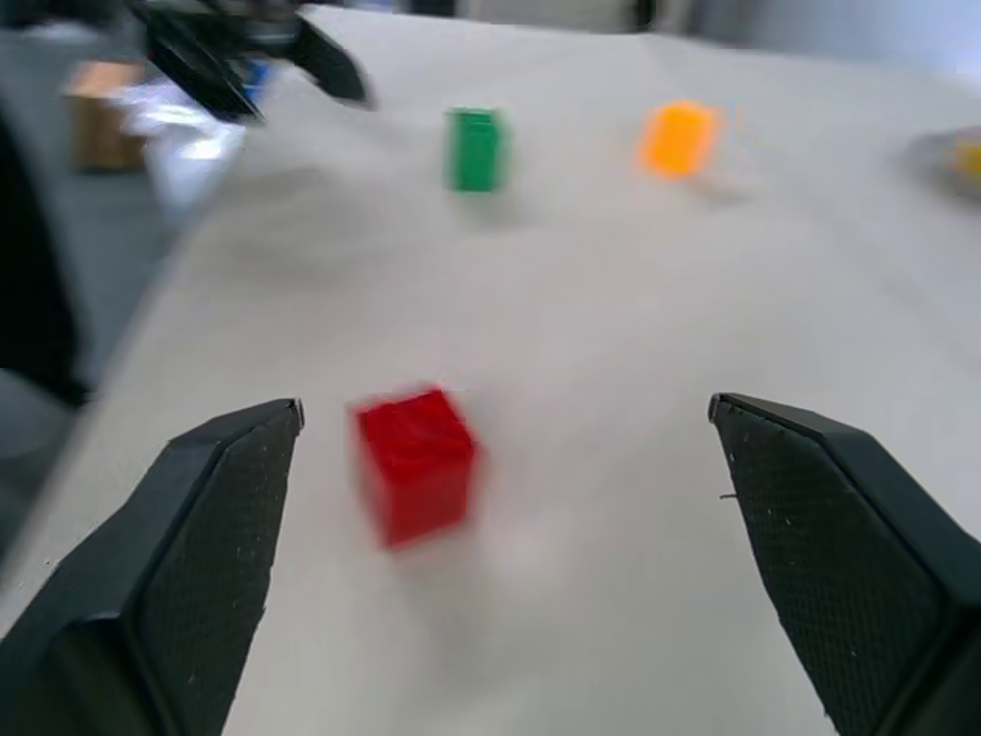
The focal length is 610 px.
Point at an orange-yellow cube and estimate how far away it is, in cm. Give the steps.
Location: (679, 137)
Endpoints: (666, 175), (691, 103)
Span in pixels = sqrt((691 - 666)**2 + (175 - 103)**2) = 76 px
Physical span ~ 5.2 cm
Depth = focal length * physical span / span in pixels = 610 * 5.2 / 76 = 41.7 cm
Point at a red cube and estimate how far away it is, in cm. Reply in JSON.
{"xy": [417, 448], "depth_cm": 17.8}
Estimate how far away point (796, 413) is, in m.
0.086
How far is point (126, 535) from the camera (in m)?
0.061
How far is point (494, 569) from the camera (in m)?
0.197
